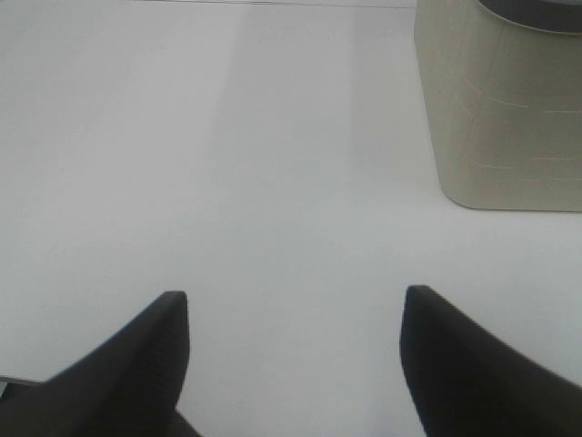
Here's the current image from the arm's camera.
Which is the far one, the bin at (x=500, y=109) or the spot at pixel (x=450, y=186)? spot at pixel (x=450, y=186)
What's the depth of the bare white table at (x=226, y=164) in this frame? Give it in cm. 46.8
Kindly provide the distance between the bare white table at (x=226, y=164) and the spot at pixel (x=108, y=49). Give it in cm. 26.4
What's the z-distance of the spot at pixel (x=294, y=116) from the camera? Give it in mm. 512
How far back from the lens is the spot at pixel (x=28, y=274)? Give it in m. 0.392
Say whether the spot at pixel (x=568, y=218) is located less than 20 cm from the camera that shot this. No
